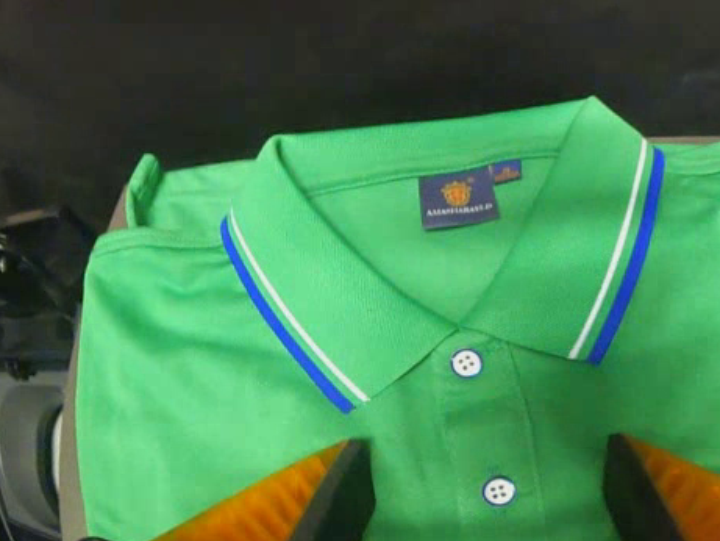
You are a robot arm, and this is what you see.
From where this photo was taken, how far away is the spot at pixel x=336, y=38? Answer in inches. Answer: 21
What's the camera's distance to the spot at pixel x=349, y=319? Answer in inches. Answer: 7
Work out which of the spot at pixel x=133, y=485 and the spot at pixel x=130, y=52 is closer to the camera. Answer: spot at pixel x=133, y=485
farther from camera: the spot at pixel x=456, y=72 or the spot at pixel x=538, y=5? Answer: spot at pixel x=456, y=72
